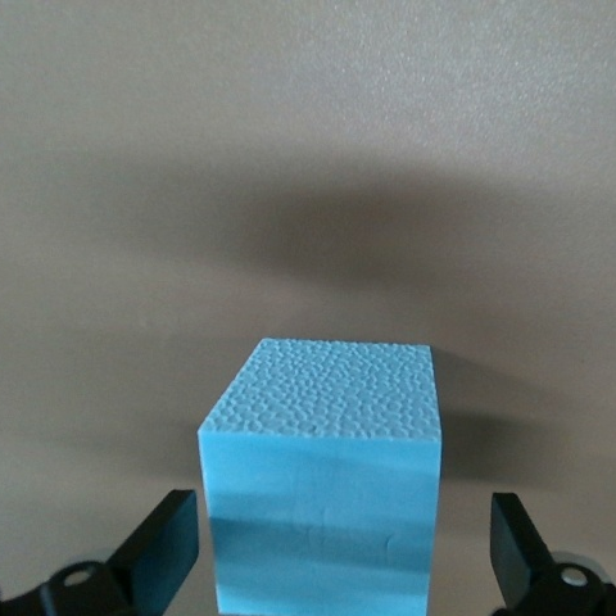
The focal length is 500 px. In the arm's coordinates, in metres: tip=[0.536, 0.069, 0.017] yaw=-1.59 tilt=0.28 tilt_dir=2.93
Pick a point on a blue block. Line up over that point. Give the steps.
Blue block: at (320, 442)
Going straight down, the gripper lands at: (346, 501)
Error right in the picture ≈ -0.001 m
Error up in the picture ≈ 0.046 m
Picture right, in the arm's axes = (cos(yaw), sin(yaw)) = (cos(-1.59), sin(-1.59)) = (-0.019, -1.000)
Picture up, in the arm's axes = (-sin(yaw), cos(yaw)) = (1.000, -0.019)
Move = error right × picture right + error up × picture up = -0.001 × (-0.019, -1.000) + 0.046 × (1.000, -0.019) = (0.046, 0.000) m
Goal = tip + move = (0.536, 0.069) + (0.046, 0.000) = (0.582, 0.069) m
Distance to move = √(0.046² + 0.000²) = 0.046 m
Lined up to begin with (within 0.02 m)? 0.046 ≥ 0.02, so no
